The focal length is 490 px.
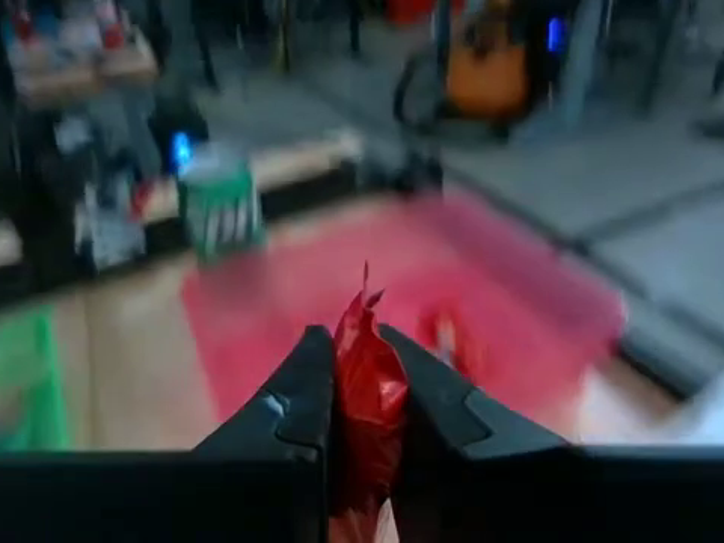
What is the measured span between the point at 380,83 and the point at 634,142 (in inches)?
68.51

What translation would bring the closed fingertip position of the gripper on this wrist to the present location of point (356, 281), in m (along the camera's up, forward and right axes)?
(0.009, 0.331, -0.006)

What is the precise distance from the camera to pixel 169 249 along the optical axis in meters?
0.487

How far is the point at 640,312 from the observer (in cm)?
162.9

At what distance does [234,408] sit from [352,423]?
282 mm

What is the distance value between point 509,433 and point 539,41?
10.402 feet

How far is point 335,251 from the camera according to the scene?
1.364 feet

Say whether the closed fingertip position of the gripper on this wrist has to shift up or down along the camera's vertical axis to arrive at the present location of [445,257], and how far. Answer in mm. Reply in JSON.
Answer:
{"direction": "up", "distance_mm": 31}

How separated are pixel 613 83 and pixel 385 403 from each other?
376.5cm

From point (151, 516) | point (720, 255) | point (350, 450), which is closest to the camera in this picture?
point (151, 516)

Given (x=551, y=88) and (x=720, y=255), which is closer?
(x=720, y=255)

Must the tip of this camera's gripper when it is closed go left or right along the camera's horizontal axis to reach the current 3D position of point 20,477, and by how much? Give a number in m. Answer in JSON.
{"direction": "left", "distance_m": 0.023}

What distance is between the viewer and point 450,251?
0.463 meters

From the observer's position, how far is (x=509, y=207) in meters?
2.168

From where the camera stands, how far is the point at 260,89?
3720 millimetres

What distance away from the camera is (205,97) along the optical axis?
12.091 ft

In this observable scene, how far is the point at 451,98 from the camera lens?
9.644ft

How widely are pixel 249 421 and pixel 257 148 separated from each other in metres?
2.916

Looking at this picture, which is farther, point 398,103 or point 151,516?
point 398,103

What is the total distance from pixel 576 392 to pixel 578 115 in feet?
9.082

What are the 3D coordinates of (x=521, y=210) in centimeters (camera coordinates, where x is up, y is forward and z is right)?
(26.0, 215.1, 66.7)

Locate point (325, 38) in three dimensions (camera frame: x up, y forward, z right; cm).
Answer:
(214.9, 448.2, -34.7)

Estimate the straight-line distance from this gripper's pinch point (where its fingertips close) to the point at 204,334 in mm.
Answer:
293

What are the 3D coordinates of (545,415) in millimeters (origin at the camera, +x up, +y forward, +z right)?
(-93, 330, 117)

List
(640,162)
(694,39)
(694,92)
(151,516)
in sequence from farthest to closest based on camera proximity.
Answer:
(694,39) > (694,92) > (640,162) > (151,516)

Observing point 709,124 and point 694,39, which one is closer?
point 709,124

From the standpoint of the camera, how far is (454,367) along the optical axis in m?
0.342
